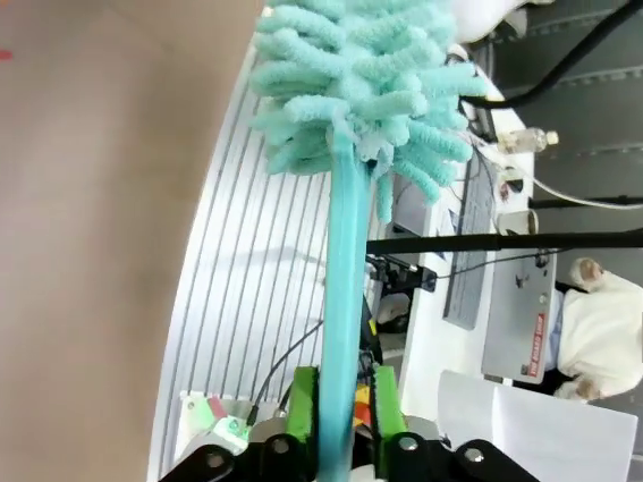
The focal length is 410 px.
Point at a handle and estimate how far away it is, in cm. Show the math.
Location: (343, 341)
Endpoints: (323, 335), (358, 337)
Apparent size = sqrt((358 - 323)^2 + (337 - 335)^2) = 35 px
True size: about 1.0 cm
Distance = focal length * true size / apparent size = 410 * 1.0 / 35 = 11.7 cm
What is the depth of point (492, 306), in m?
1.023
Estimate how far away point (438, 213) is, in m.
0.871
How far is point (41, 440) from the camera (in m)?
0.343
